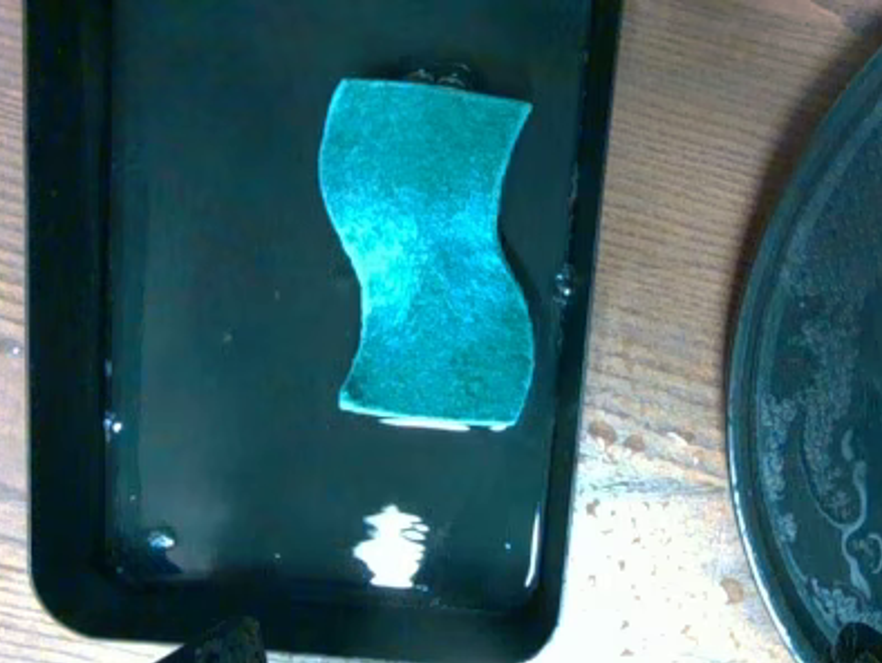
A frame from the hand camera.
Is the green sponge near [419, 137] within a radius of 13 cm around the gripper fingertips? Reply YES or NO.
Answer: NO
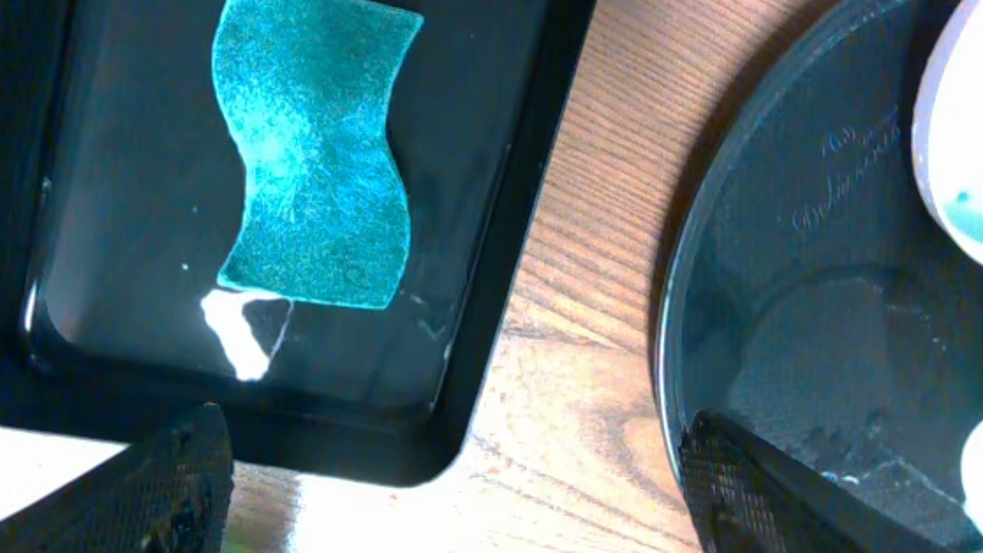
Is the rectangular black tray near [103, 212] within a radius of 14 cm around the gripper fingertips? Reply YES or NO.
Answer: NO
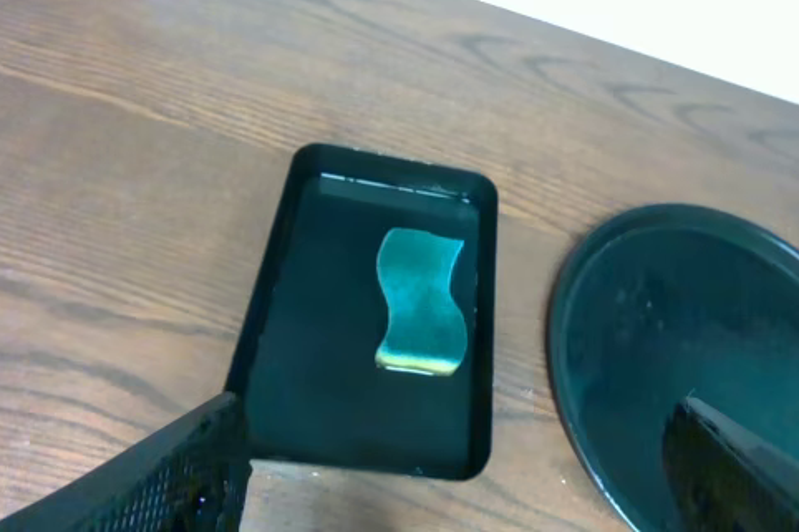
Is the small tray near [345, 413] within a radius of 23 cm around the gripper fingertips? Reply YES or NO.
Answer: NO
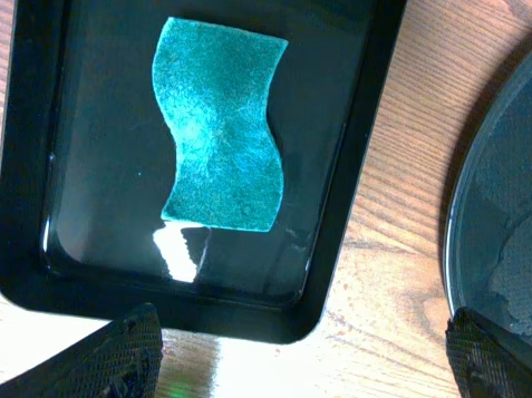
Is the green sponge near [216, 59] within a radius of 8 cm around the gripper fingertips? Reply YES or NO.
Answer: NO
